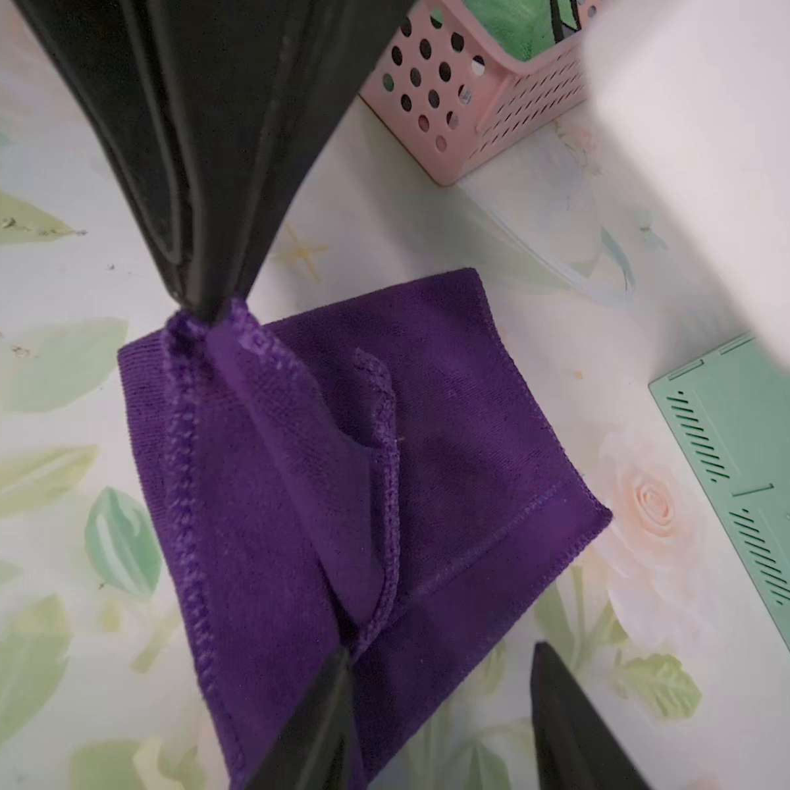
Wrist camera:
- Am I to the right of the dishcloth @ x=461, y=444, meaning I should slide left? (Y/N)
- N
- Along the approach direction, how far must the gripper still advance to reach the dishcloth @ x=461, y=444?
- Approx. 13 centimetres
